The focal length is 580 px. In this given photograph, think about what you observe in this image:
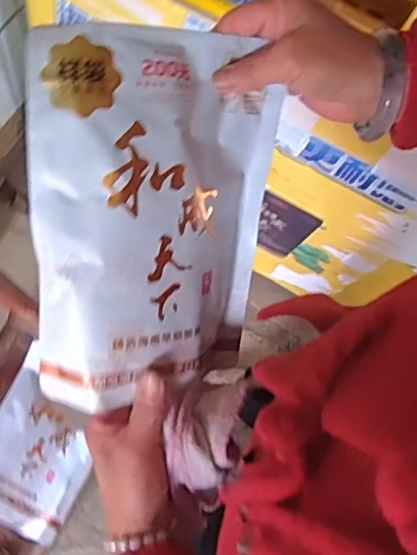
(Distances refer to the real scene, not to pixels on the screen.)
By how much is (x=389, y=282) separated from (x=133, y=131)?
723mm

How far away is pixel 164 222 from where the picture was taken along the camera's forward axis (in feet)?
1.22

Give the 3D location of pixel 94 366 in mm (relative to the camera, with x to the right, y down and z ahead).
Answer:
(-74, 55, 377)

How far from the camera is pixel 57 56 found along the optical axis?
319 millimetres

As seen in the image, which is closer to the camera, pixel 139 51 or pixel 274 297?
pixel 139 51

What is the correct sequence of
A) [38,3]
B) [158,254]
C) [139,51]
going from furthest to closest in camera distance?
[38,3]
[158,254]
[139,51]

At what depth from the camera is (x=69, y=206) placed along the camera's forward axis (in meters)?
0.35

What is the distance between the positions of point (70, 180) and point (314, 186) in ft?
1.95

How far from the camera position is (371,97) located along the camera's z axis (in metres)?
0.35

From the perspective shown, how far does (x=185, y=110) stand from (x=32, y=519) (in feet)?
2.32

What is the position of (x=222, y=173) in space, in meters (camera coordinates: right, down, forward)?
(0.009, -0.074, 0.398)

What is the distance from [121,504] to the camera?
39.2 cm

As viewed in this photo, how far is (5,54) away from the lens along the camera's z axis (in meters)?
0.98

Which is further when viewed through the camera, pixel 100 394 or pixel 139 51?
pixel 100 394

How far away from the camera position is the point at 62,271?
0.36 m

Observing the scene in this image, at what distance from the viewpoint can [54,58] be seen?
1.047ft

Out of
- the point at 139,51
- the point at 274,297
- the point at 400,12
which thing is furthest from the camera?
the point at 274,297

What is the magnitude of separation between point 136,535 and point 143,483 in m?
0.03

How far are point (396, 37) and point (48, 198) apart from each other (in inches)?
9.14

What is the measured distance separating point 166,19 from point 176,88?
418 mm

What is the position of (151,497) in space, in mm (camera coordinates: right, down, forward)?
(-39, 139, 395)

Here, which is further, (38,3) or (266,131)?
(38,3)

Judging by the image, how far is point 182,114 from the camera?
357mm
